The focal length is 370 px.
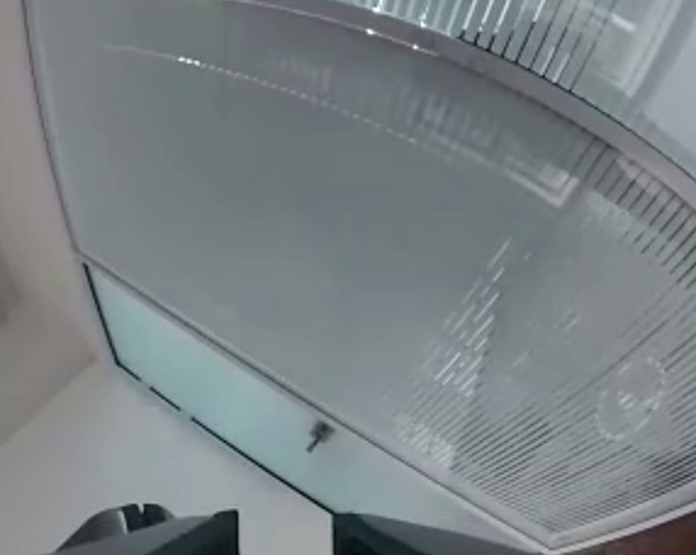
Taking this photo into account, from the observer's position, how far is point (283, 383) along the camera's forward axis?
1.11m

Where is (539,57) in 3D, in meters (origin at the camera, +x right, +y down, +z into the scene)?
(0.255, -0.291, 0.443)

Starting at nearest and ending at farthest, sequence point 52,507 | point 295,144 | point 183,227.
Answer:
point 295,144 < point 183,227 < point 52,507

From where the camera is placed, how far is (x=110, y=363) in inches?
67.45

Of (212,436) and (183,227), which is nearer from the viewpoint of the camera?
(183,227)

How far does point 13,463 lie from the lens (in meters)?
1.29

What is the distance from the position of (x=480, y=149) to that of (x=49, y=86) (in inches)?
43.83

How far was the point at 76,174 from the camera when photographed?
969 mm

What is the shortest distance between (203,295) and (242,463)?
3.489 ft

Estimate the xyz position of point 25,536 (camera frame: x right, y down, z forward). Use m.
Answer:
(-1.573, 1.257, 1.100)

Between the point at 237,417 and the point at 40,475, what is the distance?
118.0 cm

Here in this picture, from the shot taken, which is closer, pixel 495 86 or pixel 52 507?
pixel 495 86

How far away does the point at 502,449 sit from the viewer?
85.6 cm

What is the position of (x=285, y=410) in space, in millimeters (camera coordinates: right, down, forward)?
(-212, 467, 1221)

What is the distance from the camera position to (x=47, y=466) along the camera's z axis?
1.34 meters

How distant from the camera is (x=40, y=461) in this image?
1.35 metres

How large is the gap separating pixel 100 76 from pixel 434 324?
966mm

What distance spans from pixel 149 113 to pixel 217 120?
204 millimetres

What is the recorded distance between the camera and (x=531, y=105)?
480 millimetres

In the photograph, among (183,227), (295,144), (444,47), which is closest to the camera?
(444,47)

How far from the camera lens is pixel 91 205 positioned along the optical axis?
3.379 ft

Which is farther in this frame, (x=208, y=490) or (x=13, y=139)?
(x=208, y=490)

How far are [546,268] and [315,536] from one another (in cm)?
161.4
